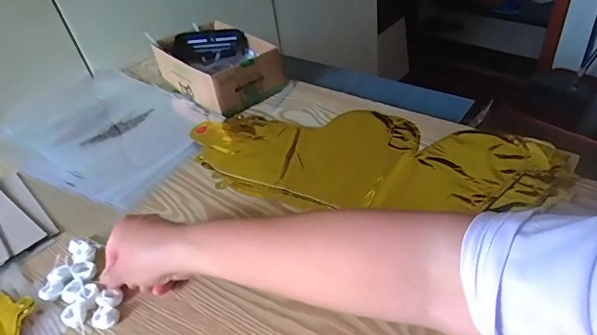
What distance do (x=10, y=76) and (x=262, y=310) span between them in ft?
2.031

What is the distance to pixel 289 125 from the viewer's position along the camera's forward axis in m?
0.635

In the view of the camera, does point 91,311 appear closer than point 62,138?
Yes

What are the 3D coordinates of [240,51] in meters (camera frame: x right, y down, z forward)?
(-0.092, -0.190, 0.747)

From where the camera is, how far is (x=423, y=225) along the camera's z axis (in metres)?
0.270

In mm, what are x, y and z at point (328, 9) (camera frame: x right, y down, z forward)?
(126, -607, 1723)

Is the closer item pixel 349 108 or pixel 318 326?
pixel 318 326

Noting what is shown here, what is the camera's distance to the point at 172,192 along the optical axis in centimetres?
56.2

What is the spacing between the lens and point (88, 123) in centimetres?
70.5

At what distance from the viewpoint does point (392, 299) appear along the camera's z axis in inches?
10.84

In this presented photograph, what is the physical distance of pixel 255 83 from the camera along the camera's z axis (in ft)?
2.198

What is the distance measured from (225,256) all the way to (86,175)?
0.359 metres

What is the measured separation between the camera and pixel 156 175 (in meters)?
0.593

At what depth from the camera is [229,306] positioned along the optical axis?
16.21 inches

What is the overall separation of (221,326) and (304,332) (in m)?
0.079

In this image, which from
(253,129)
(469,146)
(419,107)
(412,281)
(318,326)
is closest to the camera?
(412,281)

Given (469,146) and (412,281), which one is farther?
(469,146)

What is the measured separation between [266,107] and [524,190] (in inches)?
15.84

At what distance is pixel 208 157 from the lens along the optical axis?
604mm

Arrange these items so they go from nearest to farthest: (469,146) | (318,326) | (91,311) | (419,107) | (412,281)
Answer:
1. (412,281)
2. (318,326)
3. (91,311)
4. (469,146)
5. (419,107)

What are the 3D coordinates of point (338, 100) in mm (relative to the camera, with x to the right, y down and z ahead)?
(65, -103, 680)

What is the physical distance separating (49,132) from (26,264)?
27.0cm

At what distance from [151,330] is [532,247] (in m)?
0.340
